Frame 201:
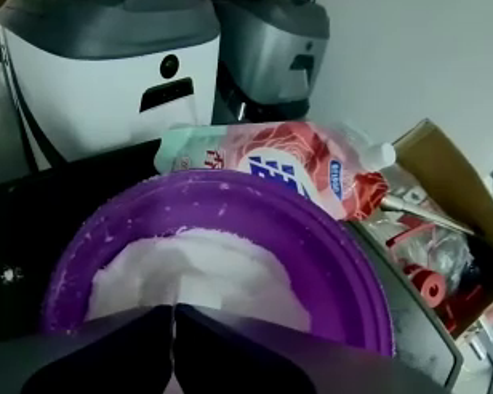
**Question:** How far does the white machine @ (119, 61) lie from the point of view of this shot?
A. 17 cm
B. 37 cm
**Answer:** B. 37 cm

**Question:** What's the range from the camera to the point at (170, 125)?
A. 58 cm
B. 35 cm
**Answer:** A. 58 cm

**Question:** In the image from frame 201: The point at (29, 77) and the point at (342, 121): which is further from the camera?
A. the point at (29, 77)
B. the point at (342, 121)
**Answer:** B. the point at (342, 121)

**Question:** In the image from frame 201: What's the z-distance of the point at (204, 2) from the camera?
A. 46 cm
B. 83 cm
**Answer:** A. 46 cm

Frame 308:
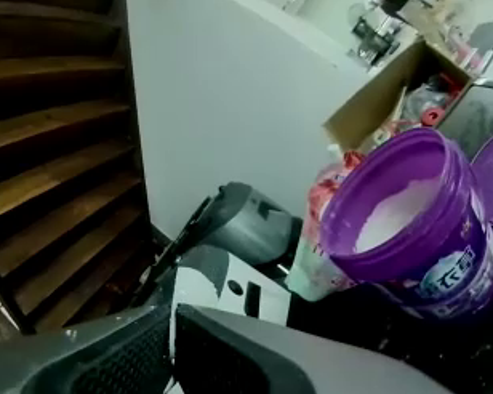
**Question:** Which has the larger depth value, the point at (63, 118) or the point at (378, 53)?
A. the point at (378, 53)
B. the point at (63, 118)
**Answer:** A. the point at (378, 53)

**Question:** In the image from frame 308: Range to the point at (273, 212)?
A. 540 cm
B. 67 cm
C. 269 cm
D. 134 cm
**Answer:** D. 134 cm

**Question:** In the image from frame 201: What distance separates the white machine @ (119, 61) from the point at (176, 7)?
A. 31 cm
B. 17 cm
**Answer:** B. 17 cm

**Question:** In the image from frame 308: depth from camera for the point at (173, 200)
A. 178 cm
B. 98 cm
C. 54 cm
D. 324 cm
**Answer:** A. 178 cm

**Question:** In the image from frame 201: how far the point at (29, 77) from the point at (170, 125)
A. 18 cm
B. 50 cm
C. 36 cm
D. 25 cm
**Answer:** C. 36 cm

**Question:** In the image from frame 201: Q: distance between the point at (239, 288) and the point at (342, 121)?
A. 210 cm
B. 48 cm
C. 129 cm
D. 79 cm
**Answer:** C. 129 cm

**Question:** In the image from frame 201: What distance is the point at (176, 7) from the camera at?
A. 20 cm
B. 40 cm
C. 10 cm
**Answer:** B. 40 cm

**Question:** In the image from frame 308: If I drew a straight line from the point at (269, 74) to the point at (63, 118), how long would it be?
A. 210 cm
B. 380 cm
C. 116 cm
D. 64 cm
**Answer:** C. 116 cm

